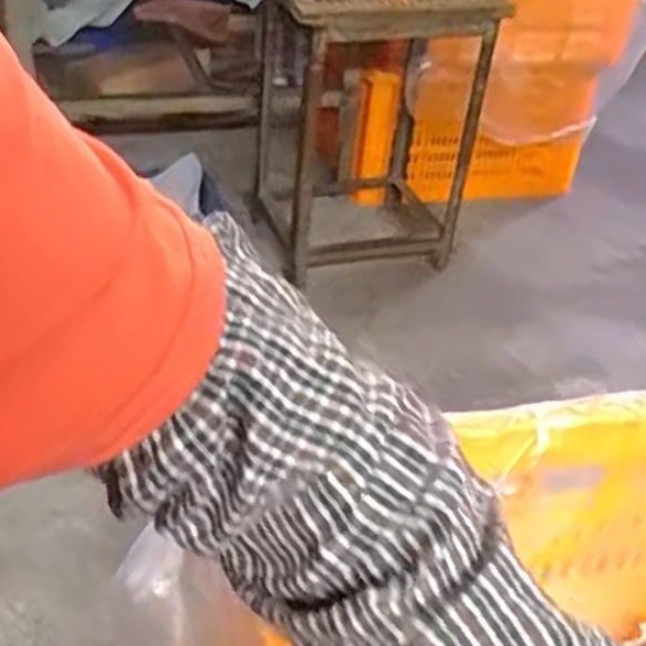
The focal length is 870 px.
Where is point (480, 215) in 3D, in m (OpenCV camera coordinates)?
(0.297, -0.203, 1.653)

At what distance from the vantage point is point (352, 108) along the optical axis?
167.4 cm

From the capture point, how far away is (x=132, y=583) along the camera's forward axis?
1.488 ft

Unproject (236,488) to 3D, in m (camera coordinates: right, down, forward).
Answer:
(-0.029, 0.054, 0.282)

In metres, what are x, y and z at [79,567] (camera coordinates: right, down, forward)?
(-0.279, 0.280, 0.978)

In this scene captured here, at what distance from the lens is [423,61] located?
1.543m

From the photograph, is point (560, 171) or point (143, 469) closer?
point (143, 469)

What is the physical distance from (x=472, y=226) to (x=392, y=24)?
0.444 m

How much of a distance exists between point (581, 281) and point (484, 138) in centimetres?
33.2

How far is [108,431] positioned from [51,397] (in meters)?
0.026

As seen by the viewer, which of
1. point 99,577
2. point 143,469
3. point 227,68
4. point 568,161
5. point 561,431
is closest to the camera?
point 143,469

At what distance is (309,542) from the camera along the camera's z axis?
0.983ft

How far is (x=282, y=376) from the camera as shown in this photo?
0.934 feet

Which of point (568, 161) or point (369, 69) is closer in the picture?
point (369, 69)

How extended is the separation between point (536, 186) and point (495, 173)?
7.95 inches

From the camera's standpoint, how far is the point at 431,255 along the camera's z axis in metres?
1.629

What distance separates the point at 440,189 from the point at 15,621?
108.9 cm

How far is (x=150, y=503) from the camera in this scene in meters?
0.271

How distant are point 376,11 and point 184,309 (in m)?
1.196

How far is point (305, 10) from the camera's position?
1.232 metres

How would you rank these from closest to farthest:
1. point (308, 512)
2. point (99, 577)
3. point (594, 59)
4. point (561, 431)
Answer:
point (308, 512), point (561, 431), point (99, 577), point (594, 59)

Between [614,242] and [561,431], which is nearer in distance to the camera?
[561,431]

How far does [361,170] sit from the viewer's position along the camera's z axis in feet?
5.596
